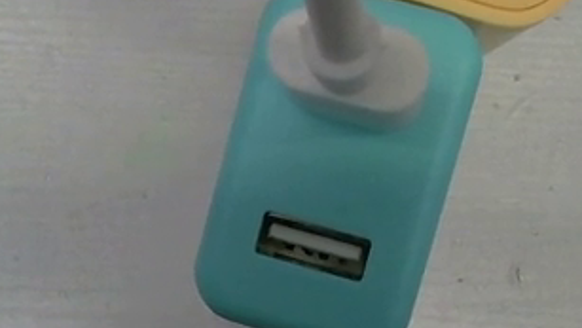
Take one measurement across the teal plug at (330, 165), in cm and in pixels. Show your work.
Actual size ≈ 3.2 cm
Endpoints: (230, 138), (444, 196)
Apparent size = √((444 - 230)² + (196 - 138)²) = 222 px
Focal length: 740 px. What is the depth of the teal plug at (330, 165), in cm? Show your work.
Depth = focal length × actual size / apparent size = 740 × 3.2 / 222 = 10.7 cm
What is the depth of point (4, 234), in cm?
19.7
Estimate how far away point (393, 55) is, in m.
0.103
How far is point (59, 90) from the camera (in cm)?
19.5
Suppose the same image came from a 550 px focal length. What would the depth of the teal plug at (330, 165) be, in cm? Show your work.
Depth = focal length × actual size / apparent size = 550 × 3.2 / 222 = 7.9 cm
